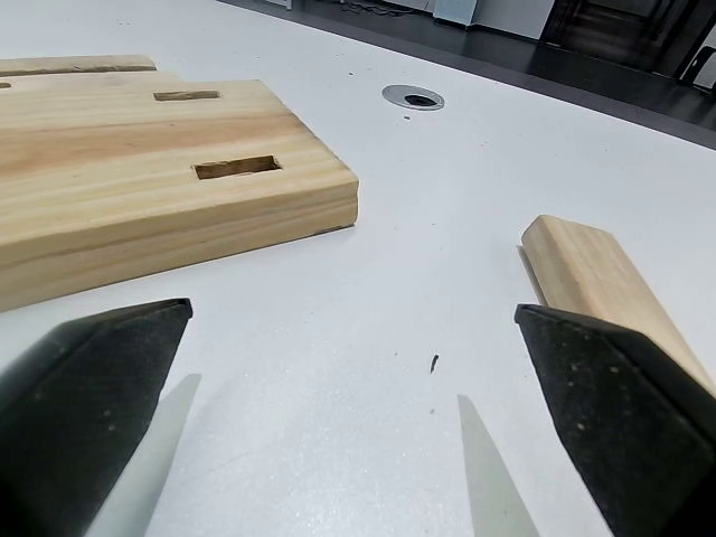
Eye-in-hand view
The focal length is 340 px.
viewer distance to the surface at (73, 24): 34.9 centimeters
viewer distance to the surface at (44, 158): 13.8 centimeters
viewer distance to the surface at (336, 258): 15.4 centimeters
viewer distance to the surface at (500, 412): 11.2 centimeters
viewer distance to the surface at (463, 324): 13.6 centimeters
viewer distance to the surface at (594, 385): 6.7 centimeters
